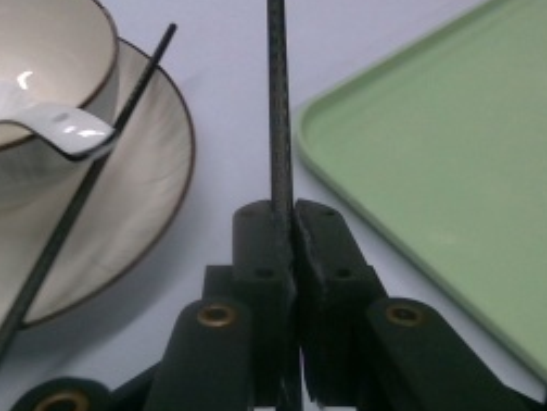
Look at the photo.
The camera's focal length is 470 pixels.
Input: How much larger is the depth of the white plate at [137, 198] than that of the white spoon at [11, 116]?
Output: 63 millimetres
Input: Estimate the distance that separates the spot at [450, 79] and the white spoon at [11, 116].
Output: 274 millimetres
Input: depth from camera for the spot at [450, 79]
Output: 326 millimetres
